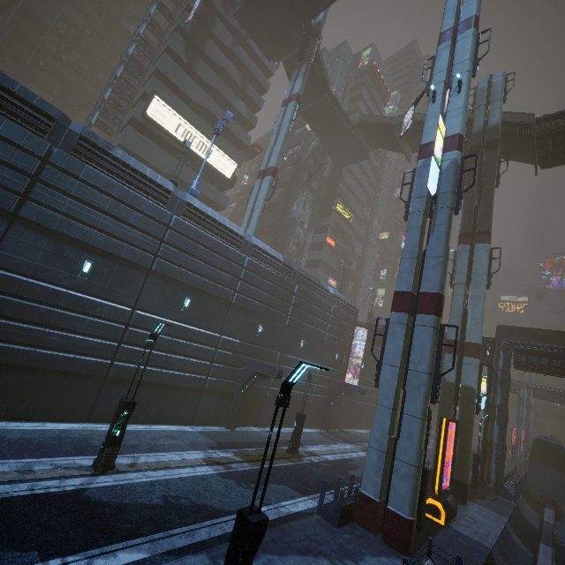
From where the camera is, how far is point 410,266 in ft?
46.3

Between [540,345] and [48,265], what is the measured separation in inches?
1348

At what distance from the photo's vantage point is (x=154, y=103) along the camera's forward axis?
26.7 m

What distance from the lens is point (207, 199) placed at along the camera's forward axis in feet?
105

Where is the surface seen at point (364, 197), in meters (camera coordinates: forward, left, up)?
(52.62, -15.21, 15.87)

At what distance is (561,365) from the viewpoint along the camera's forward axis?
72.9 ft

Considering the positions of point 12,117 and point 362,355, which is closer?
point 12,117

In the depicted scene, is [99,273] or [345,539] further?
[99,273]

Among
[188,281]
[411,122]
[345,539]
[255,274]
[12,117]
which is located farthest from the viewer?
[411,122]

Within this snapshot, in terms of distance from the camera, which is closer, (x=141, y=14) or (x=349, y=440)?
(x=349, y=440)

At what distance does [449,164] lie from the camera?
580 inches

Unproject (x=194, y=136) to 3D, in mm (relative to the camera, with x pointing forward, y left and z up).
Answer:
(29625, 9212, 15322)

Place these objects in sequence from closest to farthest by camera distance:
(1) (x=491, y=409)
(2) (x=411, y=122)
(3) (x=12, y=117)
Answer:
(3) (x=12, y=117), (1) (x=491, y=409), (2) (x=411, y=122)

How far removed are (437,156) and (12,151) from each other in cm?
1948

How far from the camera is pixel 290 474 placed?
1485cm

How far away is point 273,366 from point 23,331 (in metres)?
13.0

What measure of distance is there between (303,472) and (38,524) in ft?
39.2

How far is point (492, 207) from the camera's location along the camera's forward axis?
23.0 meters

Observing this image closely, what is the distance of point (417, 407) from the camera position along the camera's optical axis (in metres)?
11.8

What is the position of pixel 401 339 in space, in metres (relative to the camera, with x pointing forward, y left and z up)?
(13.12, -5.52, -2.65)

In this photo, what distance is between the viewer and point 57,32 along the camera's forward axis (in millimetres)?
43469

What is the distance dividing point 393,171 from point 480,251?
176ft

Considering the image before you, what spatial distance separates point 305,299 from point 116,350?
1561 centimetres
